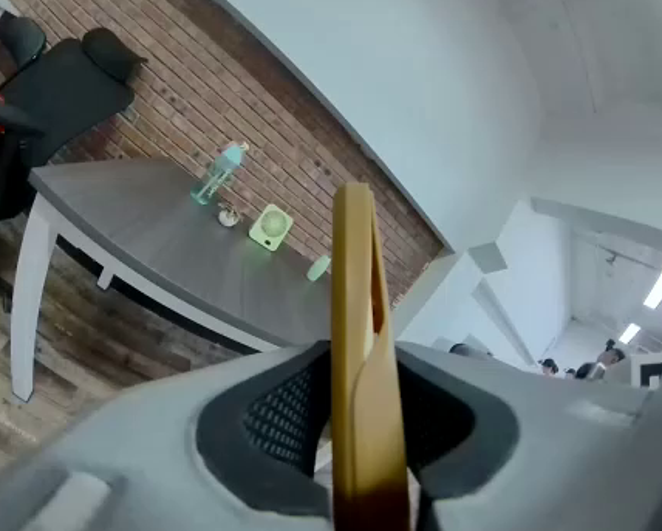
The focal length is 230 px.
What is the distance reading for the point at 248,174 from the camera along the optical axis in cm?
104.4

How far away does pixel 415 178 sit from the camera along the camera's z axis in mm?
1198

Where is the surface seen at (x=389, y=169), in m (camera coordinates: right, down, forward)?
(0.302, -0.505, 1.133)

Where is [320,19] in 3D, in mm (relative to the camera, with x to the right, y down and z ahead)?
(-82, -1074, 698)

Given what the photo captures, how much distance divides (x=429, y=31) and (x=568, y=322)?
22.489 ft

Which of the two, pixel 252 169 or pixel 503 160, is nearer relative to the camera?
pixel 252 169

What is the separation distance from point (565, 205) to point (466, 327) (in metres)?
1.55

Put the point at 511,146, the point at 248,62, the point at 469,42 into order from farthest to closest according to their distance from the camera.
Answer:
the point at 511,146
the point at 469,42
the point at 248,62

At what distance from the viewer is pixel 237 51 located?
2.532ft

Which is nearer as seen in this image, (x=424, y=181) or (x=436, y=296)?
(x=424, y=181)

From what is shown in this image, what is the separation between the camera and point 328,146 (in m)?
1.10

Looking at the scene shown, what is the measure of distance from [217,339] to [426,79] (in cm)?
192.4

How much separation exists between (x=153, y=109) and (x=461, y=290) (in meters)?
2.19

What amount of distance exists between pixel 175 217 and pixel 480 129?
1728 mm

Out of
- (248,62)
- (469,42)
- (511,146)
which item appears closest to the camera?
(248,62)

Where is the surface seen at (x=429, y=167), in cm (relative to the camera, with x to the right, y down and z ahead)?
(56.8, -56.1, 119.7)

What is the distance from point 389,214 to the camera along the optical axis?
1388mm

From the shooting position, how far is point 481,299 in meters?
2.12

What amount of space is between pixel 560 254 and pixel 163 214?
409.9 cm

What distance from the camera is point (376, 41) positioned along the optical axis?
802 mm

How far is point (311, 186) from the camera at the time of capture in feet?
3.84

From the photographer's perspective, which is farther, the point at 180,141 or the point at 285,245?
the point at 285,245

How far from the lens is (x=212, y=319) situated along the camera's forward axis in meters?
0.43
